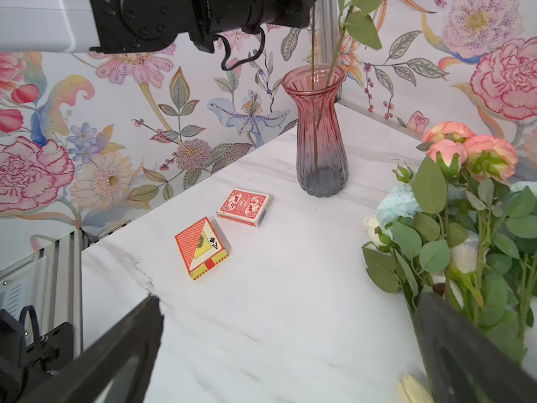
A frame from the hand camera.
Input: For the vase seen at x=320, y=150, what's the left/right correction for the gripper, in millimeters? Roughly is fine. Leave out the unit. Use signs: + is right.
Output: +54
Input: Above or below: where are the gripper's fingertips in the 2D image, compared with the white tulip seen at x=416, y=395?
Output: Above.
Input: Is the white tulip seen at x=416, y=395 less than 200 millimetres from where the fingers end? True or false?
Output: False.
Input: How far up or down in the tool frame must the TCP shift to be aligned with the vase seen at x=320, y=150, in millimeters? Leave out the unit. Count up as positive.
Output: -89
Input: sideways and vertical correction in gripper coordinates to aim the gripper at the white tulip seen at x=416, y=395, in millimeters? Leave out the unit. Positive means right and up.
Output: +130, -223
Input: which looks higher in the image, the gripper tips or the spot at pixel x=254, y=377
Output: The gripper tips.
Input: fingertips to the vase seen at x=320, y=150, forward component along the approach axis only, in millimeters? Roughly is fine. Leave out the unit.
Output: 355
